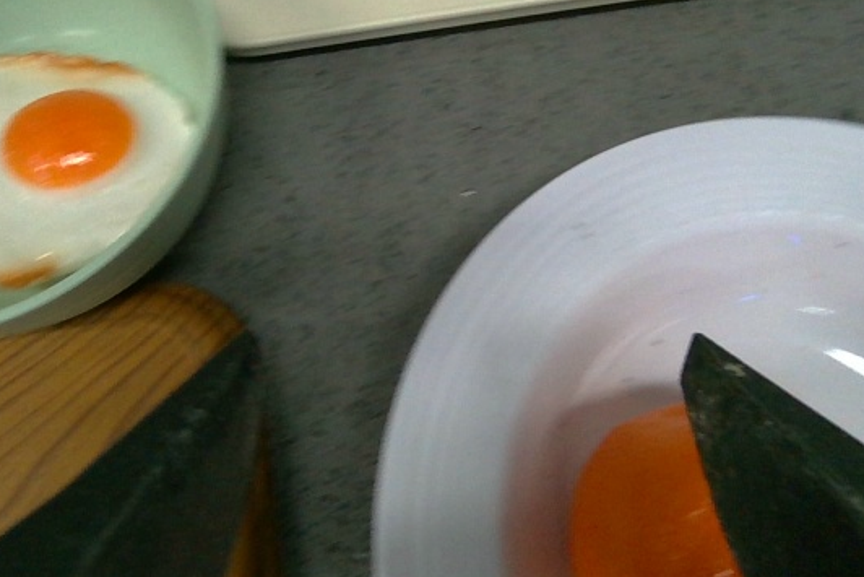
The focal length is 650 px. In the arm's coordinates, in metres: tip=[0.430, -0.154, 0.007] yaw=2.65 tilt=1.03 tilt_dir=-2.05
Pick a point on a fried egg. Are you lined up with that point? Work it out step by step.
Fried egg: at (33, 173)
Going straight down, the gripper lands at: (444, 442)
Error right in the image ~ -0.121 m
Error up in the image ~ 0.076 m
Image right, in the arm's axes = (cos(yaw), sin(yaw)) = (cos(2.65), sin(2.65)) = (-0.882, 0.472)
Image up, in the arm's axes = (-sin(yaw), cos(yaw)) = (-0.472, -0.882)
Move = error right * image right + error up * image up = -0.121 * (-0.882, 0.472) + 0.076 * (-0.472, -0.882) = (0.071, -0.124) m
Target = tip + move = (0.430, -0.154) + (0.071, -0.124) = (0.501, -0.278) m
Distance to move = sqrt(0.071**2 + (-0.124)**2) = 0.143 m
Lined up (within 0.02 m)? 0.143 >= 0.02, so no
